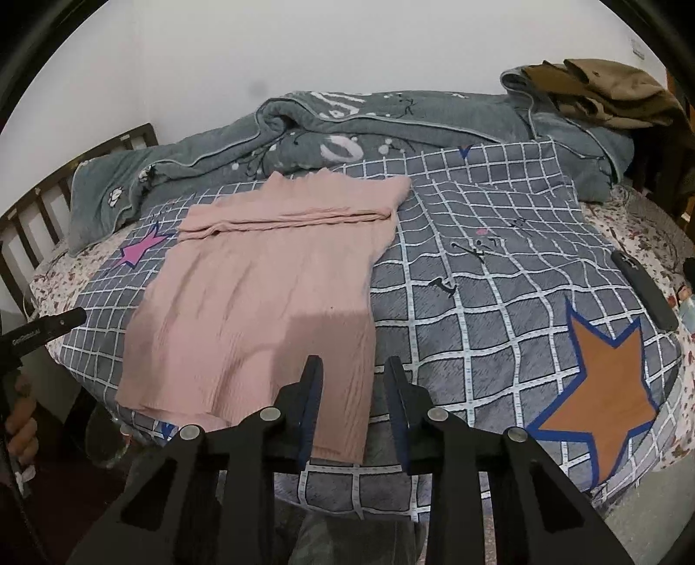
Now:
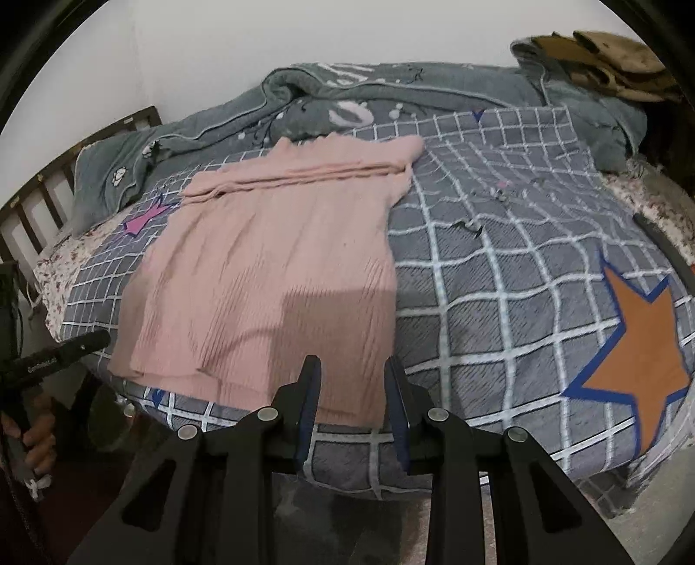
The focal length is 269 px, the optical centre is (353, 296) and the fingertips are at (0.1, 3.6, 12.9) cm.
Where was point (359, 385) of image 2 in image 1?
[344, 427]
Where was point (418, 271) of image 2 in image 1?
[396, 330]
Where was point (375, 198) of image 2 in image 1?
[361, 248]
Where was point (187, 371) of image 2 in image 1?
[197, 411]
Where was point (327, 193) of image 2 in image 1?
[316, 240]
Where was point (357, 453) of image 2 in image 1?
[342, 482]
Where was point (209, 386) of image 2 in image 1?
[217, 424]
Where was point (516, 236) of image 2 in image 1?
[488, 292]
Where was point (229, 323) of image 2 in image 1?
[232, 372]
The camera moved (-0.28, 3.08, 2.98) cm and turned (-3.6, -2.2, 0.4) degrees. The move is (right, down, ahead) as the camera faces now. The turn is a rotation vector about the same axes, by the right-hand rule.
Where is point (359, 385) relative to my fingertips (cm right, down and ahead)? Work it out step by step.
In image 1: (344, 427)
Lens distortion: too large to triangulate
Estimated depth ≈ 14.5 cm
Right of the camera ≈ 0.4 cm
Down from the camera ≈ 5.0 cm
From the fingertips = (right, down, depth) − fingertips = (0.4, 5.0, 14.5) − (0.1, 3.6, 12.9) = (0.3, 1.4, 1.6) cm
Between the fingers? maybe
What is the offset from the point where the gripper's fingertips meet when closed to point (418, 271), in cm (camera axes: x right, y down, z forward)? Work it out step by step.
In image 1: (396, 330)
Lens distortion: small
Without the rotation = (396, 330) rotated by (3.6, 2.2, -0.4) degrees = (407, 313)
Shift in y = 313 − 271 = 42 px
Pixels from centre = 313 − 296 = 17 px
Depth = (focal length × move down − pixels from centre × move ahead) / shift = (269 × 3.08 − 17 × 2.98) / 42 = (828.52 − 50.66) / 42 = 777.86 / 42 = 18.5 cm
Right of the camera = (x − centre x) × depth / focal length = (418 − 353) × 18.5 / 269 = 4.5 cm
Down from the camera = (y − centre y) × depth / focal length = (271 − 296) × 18.5 / 269 = -1.7 cm
From the fingertips = (right, down, depth) − fingertips = (4.5, -1.7, 18.5) − (0.1, 3.6, 12.9) = (4.4, -5.3, 5.6) cm
Between the fingers? no
